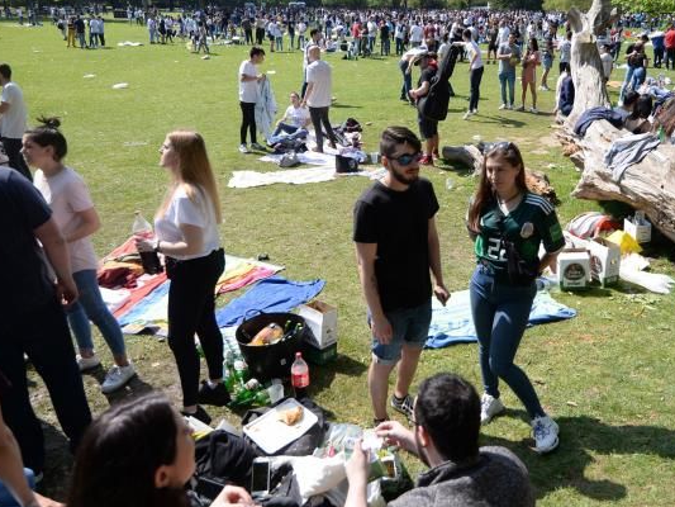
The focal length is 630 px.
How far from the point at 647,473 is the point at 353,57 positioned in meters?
26.6

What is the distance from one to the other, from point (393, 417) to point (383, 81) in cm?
1805

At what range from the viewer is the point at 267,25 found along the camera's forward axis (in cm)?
3164

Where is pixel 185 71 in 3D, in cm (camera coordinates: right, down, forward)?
(-554, -680, 2381)

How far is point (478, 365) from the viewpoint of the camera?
5.35 metres

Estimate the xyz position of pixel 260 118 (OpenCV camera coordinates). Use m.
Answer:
(-1.47, -2.67, 12.48)

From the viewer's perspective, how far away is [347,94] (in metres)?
18.7

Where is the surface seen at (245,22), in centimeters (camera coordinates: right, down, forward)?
(-502, -1291, 3510)

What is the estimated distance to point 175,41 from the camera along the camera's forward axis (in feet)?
124

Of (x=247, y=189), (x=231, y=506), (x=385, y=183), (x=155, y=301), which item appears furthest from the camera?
(x=247, y=189)

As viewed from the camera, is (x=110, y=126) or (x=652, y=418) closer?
(x=652, y=418)

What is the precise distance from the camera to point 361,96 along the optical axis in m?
18.2

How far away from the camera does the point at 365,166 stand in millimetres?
11302

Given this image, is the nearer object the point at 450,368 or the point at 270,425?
the point at 270,425

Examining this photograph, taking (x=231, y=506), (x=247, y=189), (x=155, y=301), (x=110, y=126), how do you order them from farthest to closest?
(x=110, y=126) → (x=247, y=189) → (x=155, y=301) → (x=231, y=506)

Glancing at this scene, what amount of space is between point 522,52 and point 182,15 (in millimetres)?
33614

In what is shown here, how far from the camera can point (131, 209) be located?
30.5ft

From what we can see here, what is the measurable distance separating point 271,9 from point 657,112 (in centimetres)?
6337

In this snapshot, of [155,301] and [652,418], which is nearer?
[652,418]

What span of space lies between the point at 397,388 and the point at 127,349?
2.67 metres

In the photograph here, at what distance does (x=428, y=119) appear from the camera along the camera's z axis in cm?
1085

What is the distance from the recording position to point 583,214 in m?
8.35

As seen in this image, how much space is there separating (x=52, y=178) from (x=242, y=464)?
2477mm
